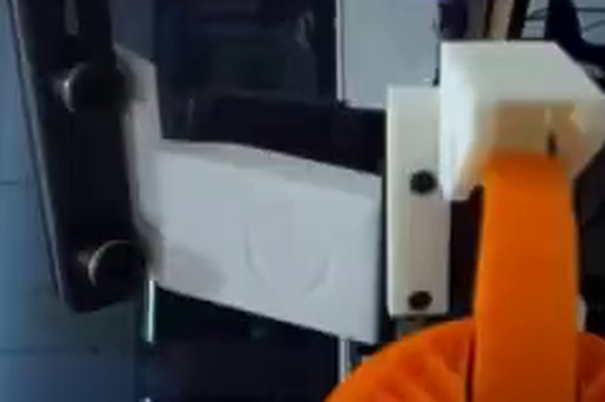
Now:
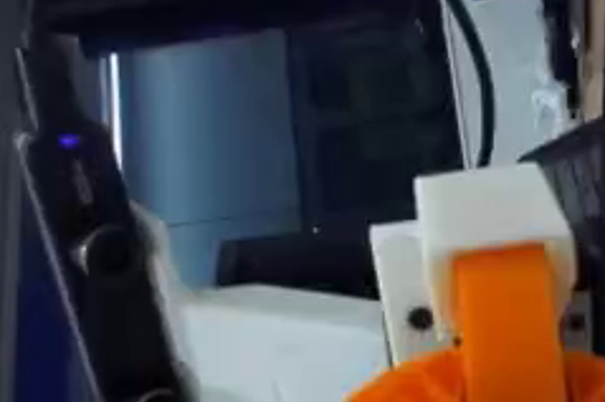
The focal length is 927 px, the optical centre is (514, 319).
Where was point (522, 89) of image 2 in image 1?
hidden
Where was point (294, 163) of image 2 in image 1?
hidden
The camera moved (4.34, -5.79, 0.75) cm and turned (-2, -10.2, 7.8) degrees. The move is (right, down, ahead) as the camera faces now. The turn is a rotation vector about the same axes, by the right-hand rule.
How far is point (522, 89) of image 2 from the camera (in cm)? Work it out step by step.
In image 1: hidden, so can't triangulate
Estimated depth ~ 261.0 cm
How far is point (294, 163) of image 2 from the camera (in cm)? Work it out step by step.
In image 1: hidden, so can't triangulate
Estimated depth ~ 305.0 cm
